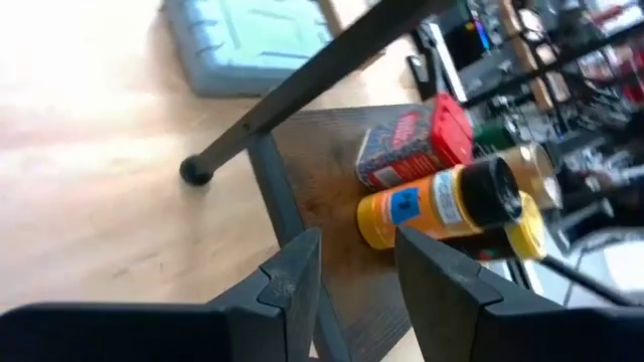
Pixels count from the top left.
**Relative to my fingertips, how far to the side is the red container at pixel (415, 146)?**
Right 6 cm

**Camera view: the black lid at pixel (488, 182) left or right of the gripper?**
Right

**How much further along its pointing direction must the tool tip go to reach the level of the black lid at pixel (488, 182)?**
9 cm

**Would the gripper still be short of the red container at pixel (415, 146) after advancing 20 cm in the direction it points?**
No

